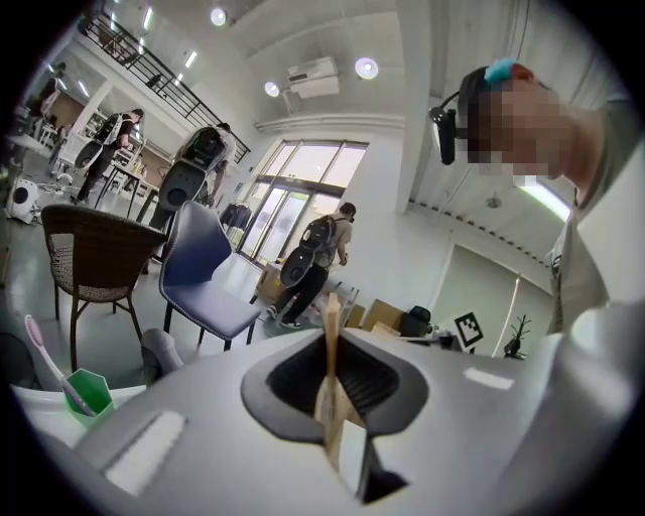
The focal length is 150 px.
How far back from the lens is the blue padded chair seen at [207, 271]? (Unit: m)
The blue padded chair seen at [207, 271] is at a depth of 0.73 m.

From where this photo was taken, how far away is the surface at [242, 189]? (Unit: m)
From the lens, the surface at [242, 189] is about 4.15 m away.

please estimate depth for the surface at [245, 308]
(Unit: m)
The camera sees the surface at [245, 308] at a depth of 0.72 m.

How much depth separates the surface at [368, 211] from the surface at [254, 246]? (Unit: m)
Along the optical axis, the surface at [254, 246] is offset behind the surface at [368, 211] by 0.93 m.

Say the depth of the surface at [366, 205]. (Unit: m)
The surface at [366, 205] is at a depth of 2.94 m.

Give me the direct distance from the surface at [366, 205] to the blue padded chair seen at [207, 271]. (Unit: m)
distance from the surface at [366, 205] to the blue padded chair seen at [207, 271] is roughly 2.90 m

Answer this for the image: the surface at [258, 201] closer to the camera than the surface at [189, 298]? Return a boolean.
false

